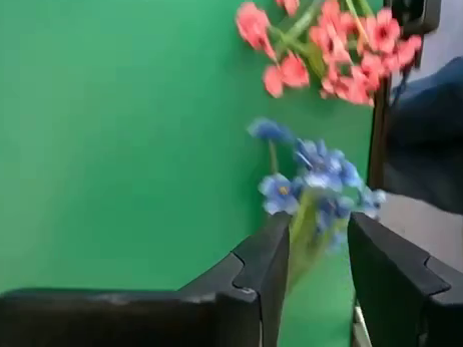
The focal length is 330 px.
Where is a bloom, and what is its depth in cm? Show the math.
Location: (253, 22)
Edge pixels: (240, 33), (265, 29)
Size in the image = sqrt((265 - 240)**2 + (33 - 29)**2) = 25 px
Actual size ~ 2.1 cm
Distance from the camera = focal length * actual size / size in the image = 330 * 2.1 / 25 = 27.7 cm
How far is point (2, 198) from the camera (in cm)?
19.5
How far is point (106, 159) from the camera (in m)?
0.224
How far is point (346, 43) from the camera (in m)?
0.295
